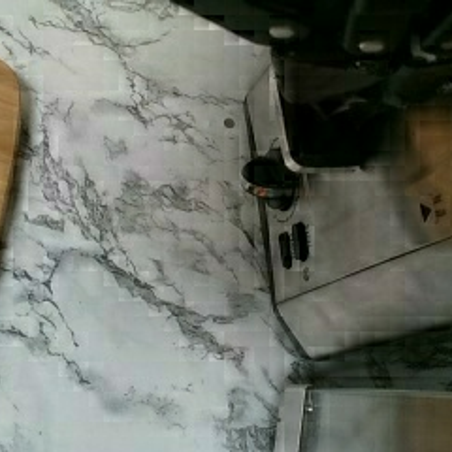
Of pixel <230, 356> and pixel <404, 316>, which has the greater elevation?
Pixel <404, 316>
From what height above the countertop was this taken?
Approx. 27.7 cm
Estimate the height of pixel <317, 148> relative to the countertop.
Approx. 11.9 cm
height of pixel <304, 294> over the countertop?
Approx. 5.9 cm
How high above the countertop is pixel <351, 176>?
Approx. 10.8 cm
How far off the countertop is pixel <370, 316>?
Approx. 9.4 cm
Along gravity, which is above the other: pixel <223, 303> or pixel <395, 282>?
Pixel <395, 282>
